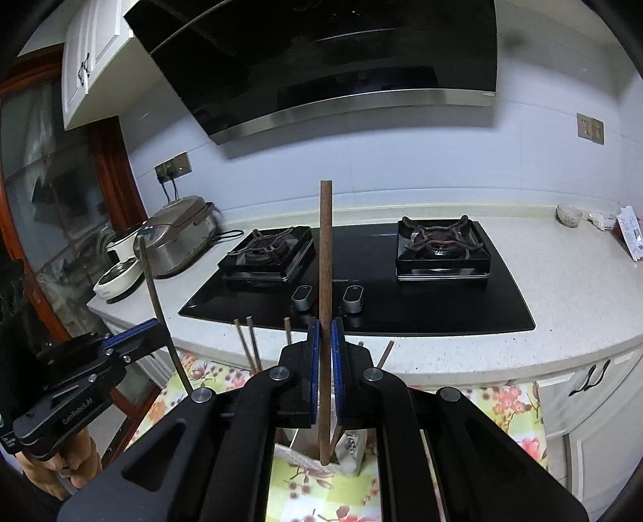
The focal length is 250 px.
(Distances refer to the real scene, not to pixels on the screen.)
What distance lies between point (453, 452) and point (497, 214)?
884 millimetres

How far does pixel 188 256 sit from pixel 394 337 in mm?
743

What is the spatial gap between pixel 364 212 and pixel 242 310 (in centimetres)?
52.5

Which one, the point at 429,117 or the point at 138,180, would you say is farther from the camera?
the point at 138,180

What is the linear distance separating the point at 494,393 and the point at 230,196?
42.53 inches

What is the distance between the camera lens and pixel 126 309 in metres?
0.647

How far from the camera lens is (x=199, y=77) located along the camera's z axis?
19.57 inches

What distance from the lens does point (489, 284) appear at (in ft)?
1.407

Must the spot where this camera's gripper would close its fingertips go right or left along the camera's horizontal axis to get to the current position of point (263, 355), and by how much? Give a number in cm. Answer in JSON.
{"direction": "left", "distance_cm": 10.8}

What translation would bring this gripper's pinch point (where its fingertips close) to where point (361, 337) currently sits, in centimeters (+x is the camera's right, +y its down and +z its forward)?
(6.4, 8.6, 27.9)

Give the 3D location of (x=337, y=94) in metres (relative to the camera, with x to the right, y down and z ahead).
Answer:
(0.039, -0.462, 0.554)

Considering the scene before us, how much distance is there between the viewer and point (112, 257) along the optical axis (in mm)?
840

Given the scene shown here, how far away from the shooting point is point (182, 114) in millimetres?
785

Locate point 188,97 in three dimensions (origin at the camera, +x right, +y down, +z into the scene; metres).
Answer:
(-0.422, -0.526, 0.556)

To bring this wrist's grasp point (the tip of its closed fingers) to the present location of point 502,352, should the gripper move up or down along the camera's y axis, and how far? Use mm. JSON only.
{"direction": "down", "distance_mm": 102}

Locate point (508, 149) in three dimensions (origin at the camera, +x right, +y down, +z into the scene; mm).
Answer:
(606, -378, 572)

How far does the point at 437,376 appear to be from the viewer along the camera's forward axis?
0.316m

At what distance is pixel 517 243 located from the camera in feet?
1.743

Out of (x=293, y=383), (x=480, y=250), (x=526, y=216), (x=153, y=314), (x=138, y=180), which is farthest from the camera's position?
(x=138, y=180)

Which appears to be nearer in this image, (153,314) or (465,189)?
(153,314)

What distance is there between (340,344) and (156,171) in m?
1.319

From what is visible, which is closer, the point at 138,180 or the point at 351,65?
the point at 351,65

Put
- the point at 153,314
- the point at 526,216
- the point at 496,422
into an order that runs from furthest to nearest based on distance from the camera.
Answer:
the point at 526,216, the point at 153,314, the point at 496,422

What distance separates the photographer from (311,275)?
23.53 inches

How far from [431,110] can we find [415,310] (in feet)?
1.984

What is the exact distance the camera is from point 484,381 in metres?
0.300

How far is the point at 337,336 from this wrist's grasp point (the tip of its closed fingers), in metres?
0.025
